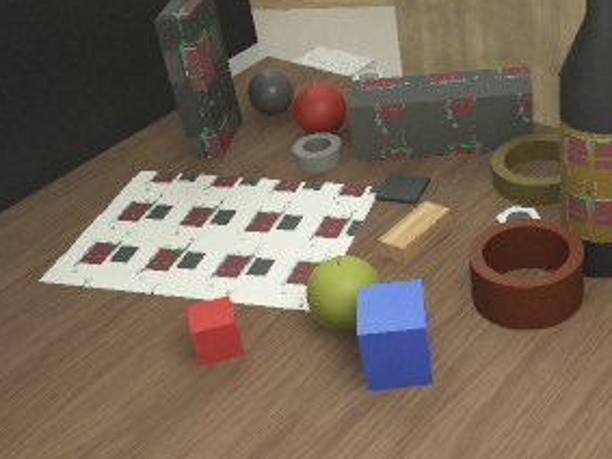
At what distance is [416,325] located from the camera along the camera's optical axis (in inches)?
29.57

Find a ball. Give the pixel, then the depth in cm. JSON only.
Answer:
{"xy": [271, 92], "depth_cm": 118.0}

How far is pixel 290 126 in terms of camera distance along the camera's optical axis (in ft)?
3.893

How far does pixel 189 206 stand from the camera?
1.071m

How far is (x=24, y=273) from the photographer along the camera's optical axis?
101.6cm

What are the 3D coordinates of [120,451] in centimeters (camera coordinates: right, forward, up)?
(-14.6, 78.3, -17.6)

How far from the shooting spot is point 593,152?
0.783 m

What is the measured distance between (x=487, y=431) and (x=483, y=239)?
0.192 metres

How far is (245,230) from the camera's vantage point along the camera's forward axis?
1014mm

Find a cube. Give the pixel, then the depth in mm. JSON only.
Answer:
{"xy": [215, 330], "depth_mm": 831}

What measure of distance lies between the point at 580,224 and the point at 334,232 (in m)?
0.262

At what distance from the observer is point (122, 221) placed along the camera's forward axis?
3.502 feet

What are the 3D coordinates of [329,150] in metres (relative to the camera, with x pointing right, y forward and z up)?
(0.027, 1.085, 0.088)

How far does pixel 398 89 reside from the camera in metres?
1.069

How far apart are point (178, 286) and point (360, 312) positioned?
0.242 m
